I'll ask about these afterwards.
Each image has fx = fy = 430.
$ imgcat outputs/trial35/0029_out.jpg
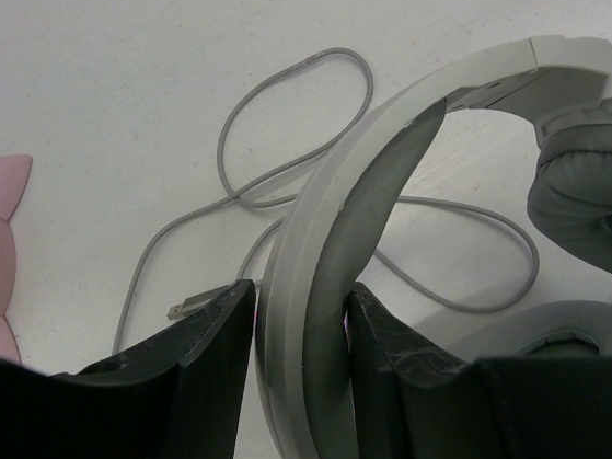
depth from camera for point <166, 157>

32.2 centimeters

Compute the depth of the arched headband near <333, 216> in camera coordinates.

11.4 centimeters

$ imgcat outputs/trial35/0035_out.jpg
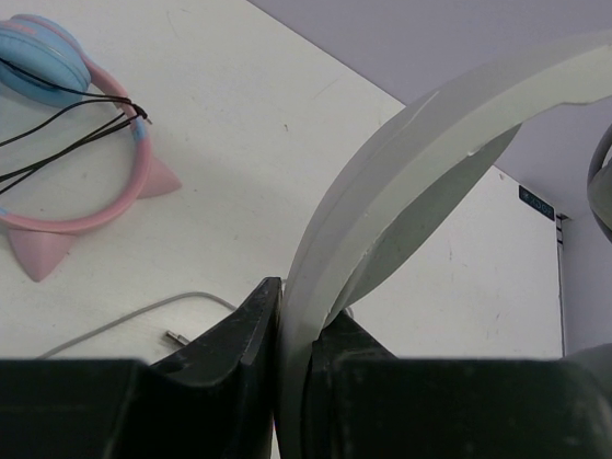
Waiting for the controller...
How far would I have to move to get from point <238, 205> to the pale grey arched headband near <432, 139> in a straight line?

44.7 centimeters

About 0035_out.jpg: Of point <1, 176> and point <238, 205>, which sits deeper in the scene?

point <238, 205>

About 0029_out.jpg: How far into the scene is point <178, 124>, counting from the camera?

32.5 centimeters

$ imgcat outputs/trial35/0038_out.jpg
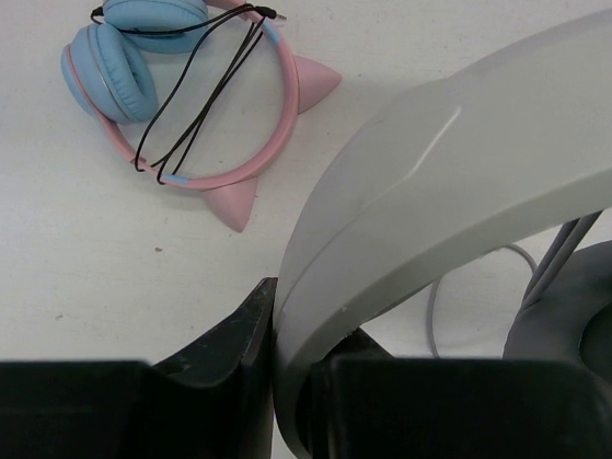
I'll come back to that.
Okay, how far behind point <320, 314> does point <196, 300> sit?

32.1 centimeters

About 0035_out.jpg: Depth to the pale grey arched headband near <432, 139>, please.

7.8 centimeters

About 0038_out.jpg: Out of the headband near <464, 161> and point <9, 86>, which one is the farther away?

point <9, 86>

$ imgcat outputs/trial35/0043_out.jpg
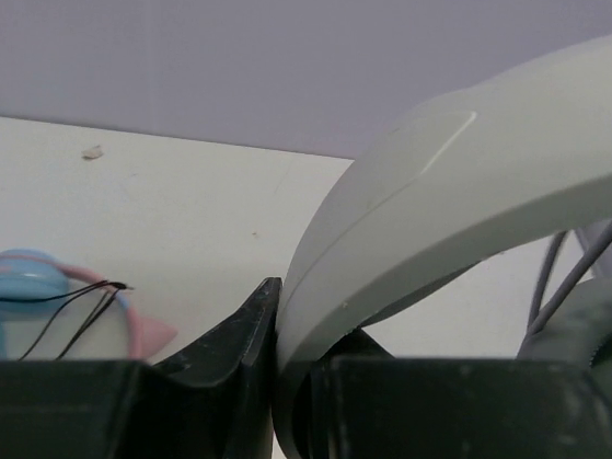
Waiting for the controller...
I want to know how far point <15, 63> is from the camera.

56.5 centimeters

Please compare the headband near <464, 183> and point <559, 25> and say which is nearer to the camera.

the headband near <464, 183>

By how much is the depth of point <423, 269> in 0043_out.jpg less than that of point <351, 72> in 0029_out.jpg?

25.1 centimeters

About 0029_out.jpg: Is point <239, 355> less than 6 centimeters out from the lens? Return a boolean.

false

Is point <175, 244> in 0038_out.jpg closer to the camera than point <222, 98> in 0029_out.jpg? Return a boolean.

false

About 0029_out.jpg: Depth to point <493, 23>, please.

31.3 centimeters

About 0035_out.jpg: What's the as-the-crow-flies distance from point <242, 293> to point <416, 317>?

25.5 centimeters

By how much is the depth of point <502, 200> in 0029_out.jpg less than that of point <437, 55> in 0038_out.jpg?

9.8 centimeters

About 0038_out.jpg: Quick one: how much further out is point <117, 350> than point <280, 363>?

31.5 centimeters

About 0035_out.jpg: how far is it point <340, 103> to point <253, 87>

14.1 centimeters

